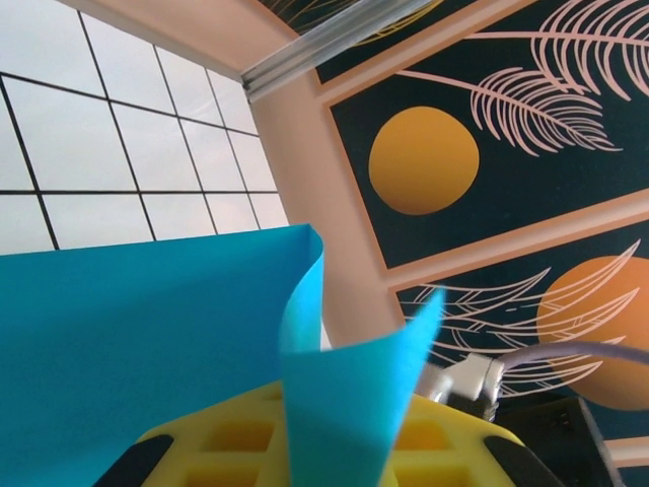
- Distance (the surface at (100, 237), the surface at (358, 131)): 0.478 m
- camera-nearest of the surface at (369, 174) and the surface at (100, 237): The surface at (100, 237)
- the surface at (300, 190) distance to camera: 0.741 m
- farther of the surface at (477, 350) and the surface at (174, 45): The surface at (477, 350)
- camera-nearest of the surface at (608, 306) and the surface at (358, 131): The surface at (608, 306)
